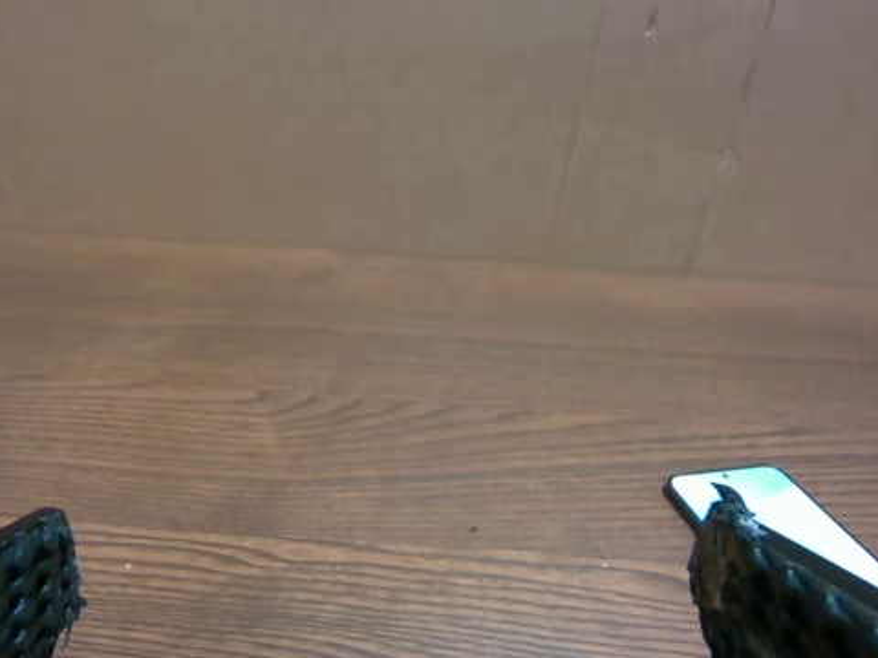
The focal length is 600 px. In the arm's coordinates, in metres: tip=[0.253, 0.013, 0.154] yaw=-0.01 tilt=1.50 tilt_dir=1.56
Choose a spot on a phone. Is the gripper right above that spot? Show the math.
Phone: at (787, 510)
Going straight down, the gripper lands: below the image
Error right in the image ~ 0.241 m
Error up in the image ~ 0.164 m
Image right, in the arm's axes = (cos(yaw), sin(yaw)) = (cos(-0.01), sin(-0.01)) = (1.000, -0.010)
Image up, in the arm's axes = (-sin(yaw), cos(yaw)) = (0.010, 1.000)
Move = error right * image right + error up * image up = 0.241 * (1.000, -0.010) + 0.164 * (0.010, 1.000) = (0.243, 0.162) m
New position = tip + move = (0.253, 0.013) + (0.243, 0.162) = (0.496, 0.175) m
Distance to move = sqrt(0.243**2 + 0.162**2) = 0.292 m
Lined up (within 0.02 m)? 0.292 >= 0.02, so no
